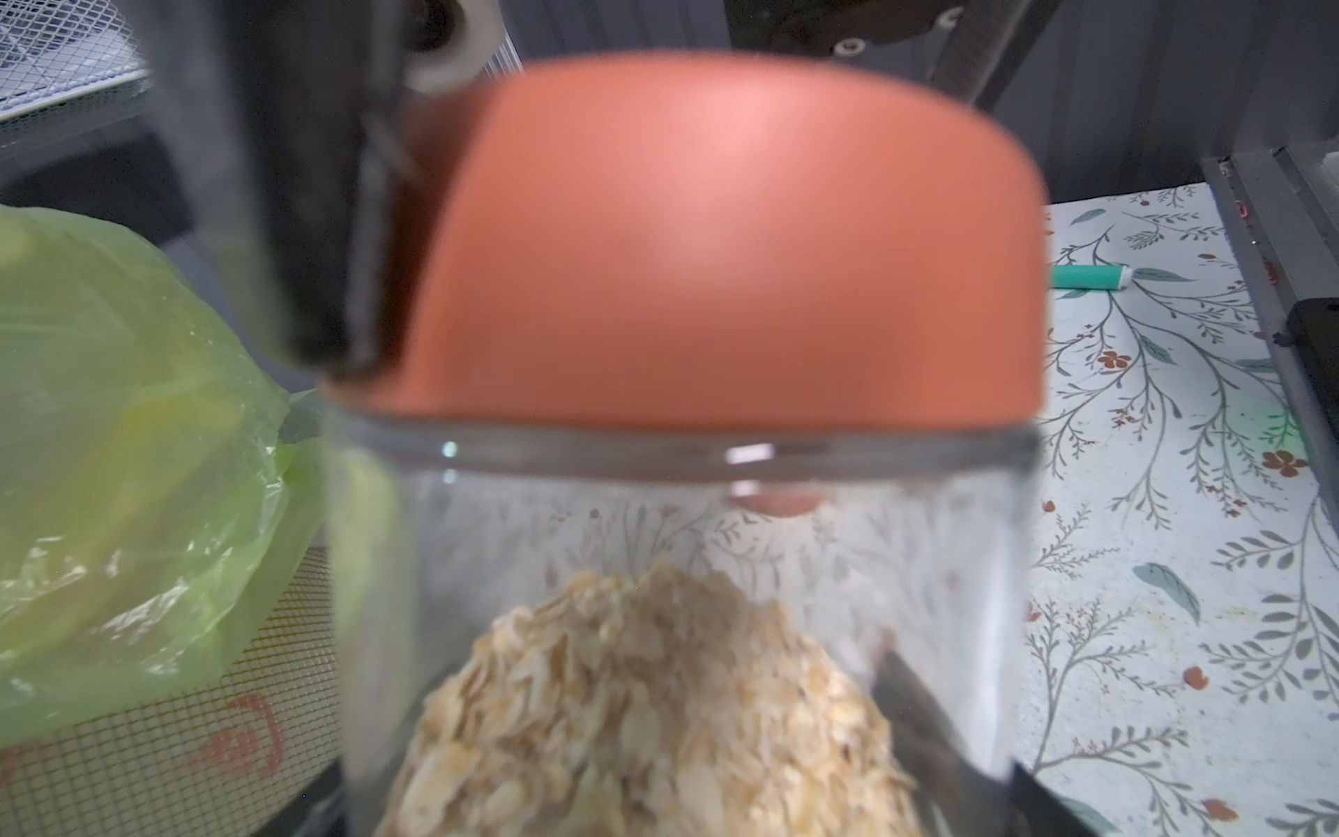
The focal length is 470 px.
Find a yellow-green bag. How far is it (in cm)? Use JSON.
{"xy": [160, 503], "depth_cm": 14.8}
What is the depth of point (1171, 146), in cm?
41.7
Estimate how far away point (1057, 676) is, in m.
0.21
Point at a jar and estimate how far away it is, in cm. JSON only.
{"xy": [746, 649], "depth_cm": 5.2}
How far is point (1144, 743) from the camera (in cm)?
18.5
